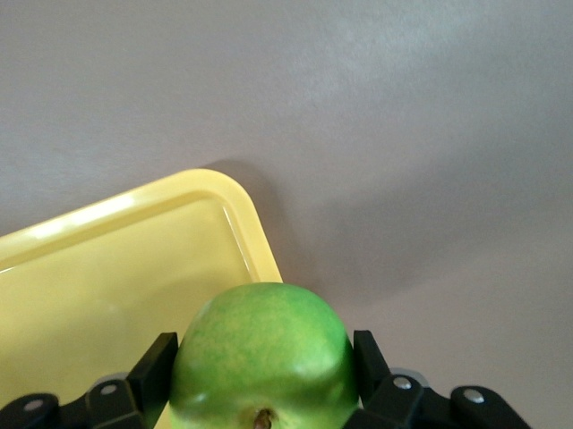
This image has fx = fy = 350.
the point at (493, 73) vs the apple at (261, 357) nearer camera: apple at (261, 357)
